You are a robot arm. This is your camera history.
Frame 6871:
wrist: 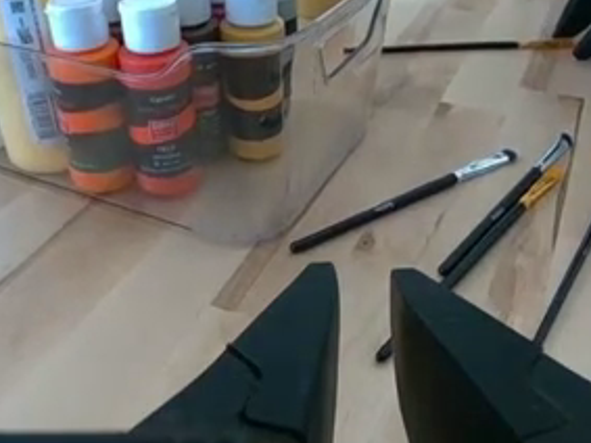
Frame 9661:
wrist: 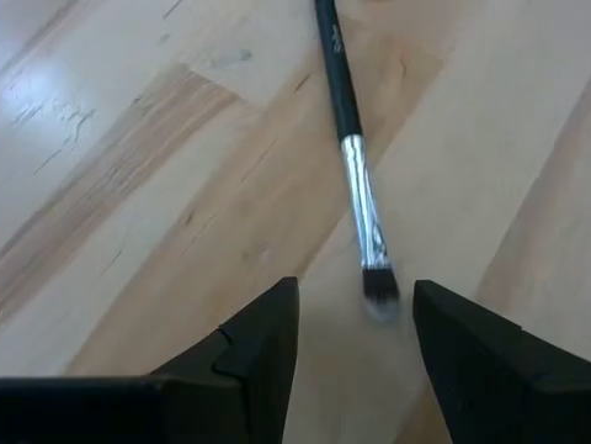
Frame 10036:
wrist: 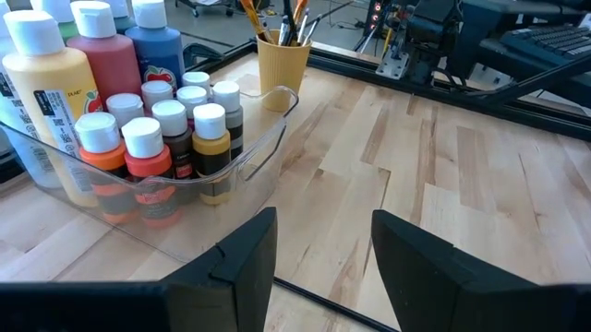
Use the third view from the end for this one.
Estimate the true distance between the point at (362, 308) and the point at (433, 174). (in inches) ~4.6 in
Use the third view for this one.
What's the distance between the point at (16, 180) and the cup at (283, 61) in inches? ~13.2 in
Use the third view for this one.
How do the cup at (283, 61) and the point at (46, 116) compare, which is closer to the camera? the point at (46, 116)
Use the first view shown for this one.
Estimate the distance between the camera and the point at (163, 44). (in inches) ~12.3 in
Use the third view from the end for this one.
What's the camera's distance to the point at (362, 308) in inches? ~11.6 in
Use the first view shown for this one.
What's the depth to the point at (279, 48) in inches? ~11.8 in
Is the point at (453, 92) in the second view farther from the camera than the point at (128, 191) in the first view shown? nope
